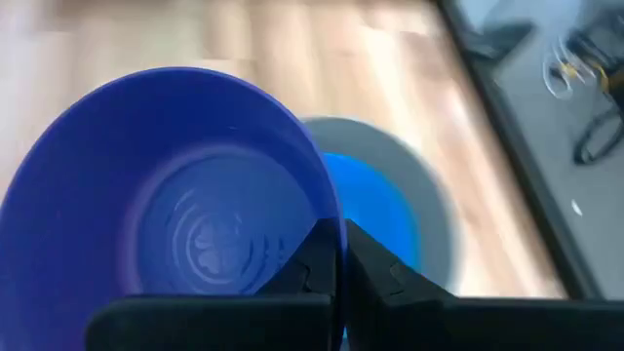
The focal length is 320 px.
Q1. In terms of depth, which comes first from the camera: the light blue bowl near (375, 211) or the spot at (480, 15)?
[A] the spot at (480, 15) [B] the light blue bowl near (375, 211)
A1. B

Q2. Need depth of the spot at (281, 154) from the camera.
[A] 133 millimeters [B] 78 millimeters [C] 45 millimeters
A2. A

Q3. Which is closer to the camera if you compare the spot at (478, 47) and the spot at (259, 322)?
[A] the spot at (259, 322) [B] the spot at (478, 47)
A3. A

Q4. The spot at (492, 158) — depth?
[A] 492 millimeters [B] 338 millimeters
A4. B

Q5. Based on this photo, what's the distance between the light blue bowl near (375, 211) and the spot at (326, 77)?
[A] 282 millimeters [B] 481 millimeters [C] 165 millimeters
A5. C

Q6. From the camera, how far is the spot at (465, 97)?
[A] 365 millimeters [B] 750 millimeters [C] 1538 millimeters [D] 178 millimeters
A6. A

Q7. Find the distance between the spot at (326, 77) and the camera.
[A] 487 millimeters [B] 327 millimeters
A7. B

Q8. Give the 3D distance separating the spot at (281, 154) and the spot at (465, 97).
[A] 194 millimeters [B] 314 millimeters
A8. B

